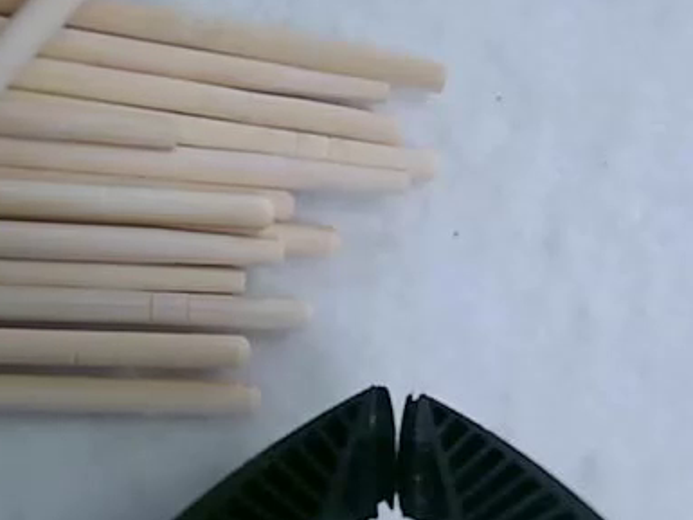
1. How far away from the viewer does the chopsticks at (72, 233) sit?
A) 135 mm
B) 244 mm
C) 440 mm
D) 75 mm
A
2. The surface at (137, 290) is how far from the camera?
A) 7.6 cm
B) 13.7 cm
B
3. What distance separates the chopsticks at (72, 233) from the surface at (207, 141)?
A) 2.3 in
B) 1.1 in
B
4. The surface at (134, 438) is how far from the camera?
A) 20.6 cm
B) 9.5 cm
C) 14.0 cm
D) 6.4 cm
C
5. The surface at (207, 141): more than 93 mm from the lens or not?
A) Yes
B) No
A
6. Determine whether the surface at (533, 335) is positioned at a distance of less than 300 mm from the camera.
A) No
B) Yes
B
